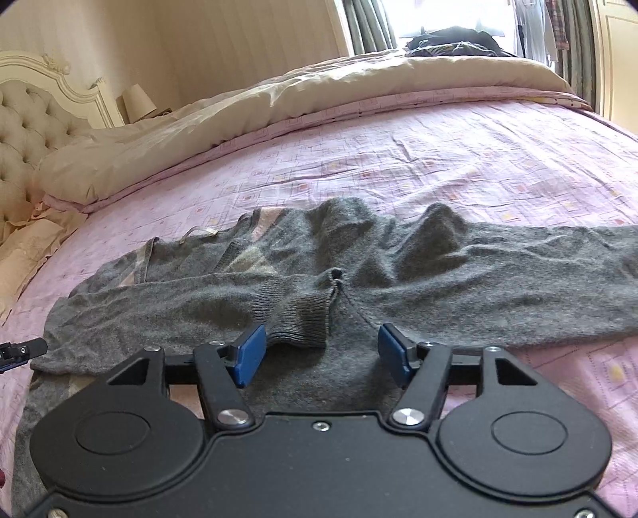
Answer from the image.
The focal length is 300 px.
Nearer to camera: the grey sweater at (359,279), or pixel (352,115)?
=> the grey sweater at (359,279)
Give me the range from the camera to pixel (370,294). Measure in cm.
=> 19.6 cm
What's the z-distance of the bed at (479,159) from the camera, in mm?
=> 315 mm
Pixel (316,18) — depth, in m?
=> 1.487 m
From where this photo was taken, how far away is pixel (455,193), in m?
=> 0.276 m
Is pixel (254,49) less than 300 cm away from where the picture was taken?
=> yep
